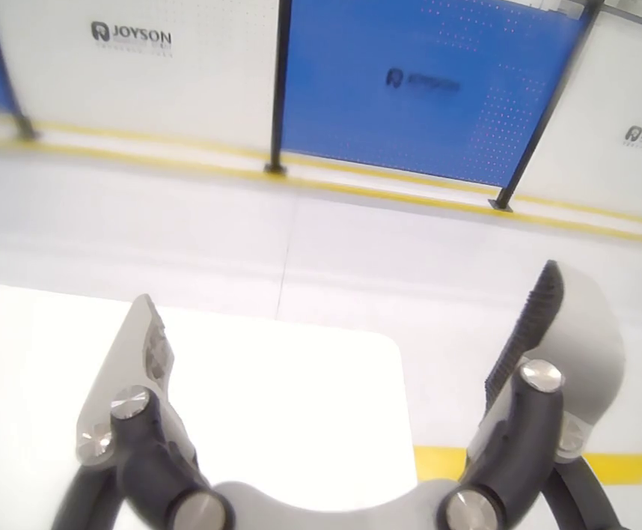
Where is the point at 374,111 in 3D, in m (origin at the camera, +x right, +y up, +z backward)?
(0.289, 0.844, -1.957)

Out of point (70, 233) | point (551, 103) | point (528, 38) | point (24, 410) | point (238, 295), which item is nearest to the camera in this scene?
point (24, 410)

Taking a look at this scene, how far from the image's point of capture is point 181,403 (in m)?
0.39

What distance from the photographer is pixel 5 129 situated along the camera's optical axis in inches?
80.46

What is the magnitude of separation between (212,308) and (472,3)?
5.929 feet

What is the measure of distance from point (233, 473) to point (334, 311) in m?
1.03

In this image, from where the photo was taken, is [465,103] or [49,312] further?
[465,103]

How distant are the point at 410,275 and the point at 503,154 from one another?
1.11m

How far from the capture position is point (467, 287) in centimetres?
155.7

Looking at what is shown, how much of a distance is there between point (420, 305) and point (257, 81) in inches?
55.51

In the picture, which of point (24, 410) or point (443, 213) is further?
point (443, 213)

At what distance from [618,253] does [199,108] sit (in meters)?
2.52

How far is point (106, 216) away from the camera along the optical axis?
1607mm

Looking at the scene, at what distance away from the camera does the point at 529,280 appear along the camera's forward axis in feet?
5.39

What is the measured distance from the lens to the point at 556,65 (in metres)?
1.76

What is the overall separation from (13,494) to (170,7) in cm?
202.6

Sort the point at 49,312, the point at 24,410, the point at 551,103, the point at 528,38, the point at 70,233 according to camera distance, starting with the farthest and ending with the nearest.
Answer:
the point at 551,103
the point at 528,38
the point at 70,233
the point at 49,312
the point at 24,410

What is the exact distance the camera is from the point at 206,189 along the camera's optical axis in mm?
1858

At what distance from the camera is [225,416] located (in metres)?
0.38

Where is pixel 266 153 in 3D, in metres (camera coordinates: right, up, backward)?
(-0.322, 0.659, -2.144)

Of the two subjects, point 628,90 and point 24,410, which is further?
point 628,90

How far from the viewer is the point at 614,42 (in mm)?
1674

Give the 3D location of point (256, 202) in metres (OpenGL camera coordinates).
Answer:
(-0.323, 0.316, -1.833)
